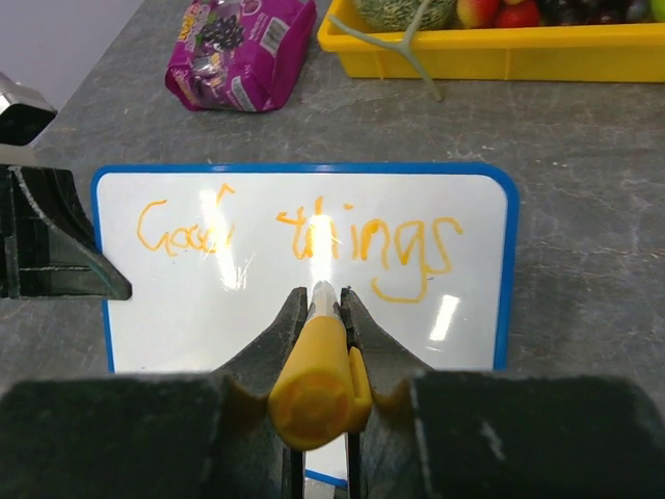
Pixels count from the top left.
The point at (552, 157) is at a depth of 0.34 m.
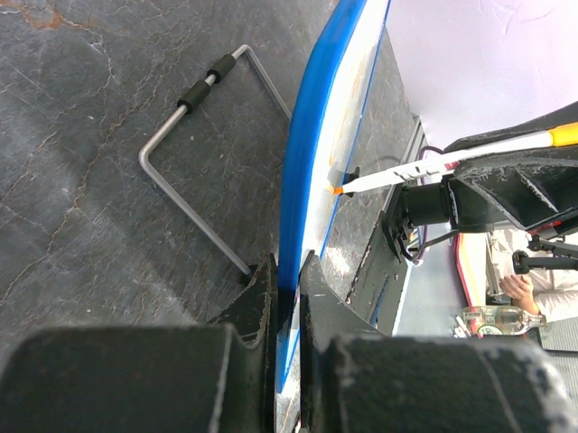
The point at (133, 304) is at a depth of 0.18 m.
